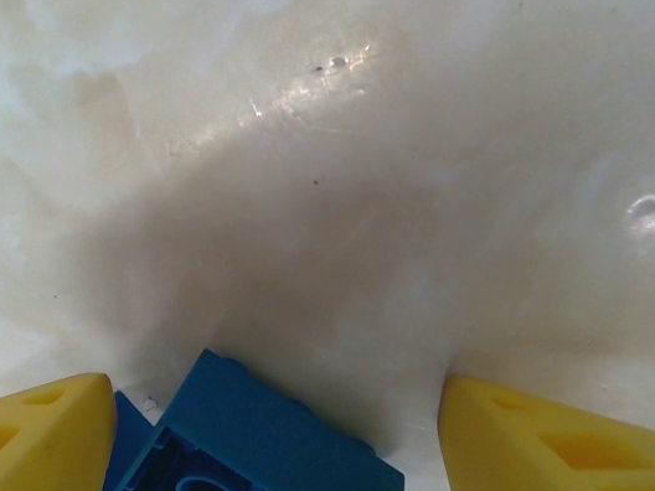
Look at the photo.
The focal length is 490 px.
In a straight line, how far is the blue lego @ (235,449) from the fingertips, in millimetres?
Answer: The fingertips are 13 millimetres from the blue lego @ (235,449).
